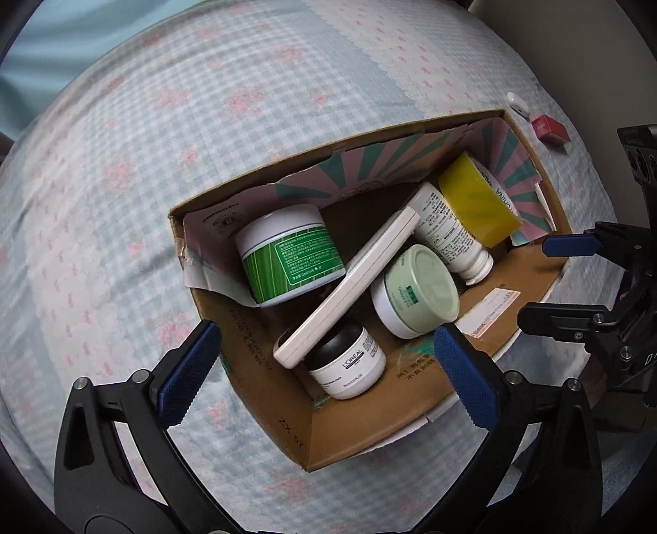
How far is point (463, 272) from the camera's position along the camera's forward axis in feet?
0.666

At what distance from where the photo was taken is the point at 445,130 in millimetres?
145

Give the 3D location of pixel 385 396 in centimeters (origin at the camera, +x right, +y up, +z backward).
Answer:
(3.7, -8.0, -14.4)

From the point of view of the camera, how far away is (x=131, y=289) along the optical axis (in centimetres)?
17.7

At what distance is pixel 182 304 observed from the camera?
0.190m

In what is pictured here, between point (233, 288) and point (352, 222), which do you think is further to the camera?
point (352, 222)

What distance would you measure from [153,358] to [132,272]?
8.0 cm

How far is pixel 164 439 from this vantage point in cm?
4.3

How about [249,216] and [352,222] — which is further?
[352,222]

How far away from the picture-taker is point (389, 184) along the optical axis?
0.206 metres

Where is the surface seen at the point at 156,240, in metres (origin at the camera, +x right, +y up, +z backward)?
(-0.153, 0.027, -0.187)

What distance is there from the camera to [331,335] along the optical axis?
0.161 metres

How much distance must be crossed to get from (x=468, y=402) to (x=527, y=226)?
0.213 meters

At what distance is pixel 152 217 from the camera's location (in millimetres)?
187

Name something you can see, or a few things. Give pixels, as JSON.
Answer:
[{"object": "small red box", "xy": [549, 128]}]

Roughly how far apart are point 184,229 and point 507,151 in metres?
0.267

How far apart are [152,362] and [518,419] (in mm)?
252
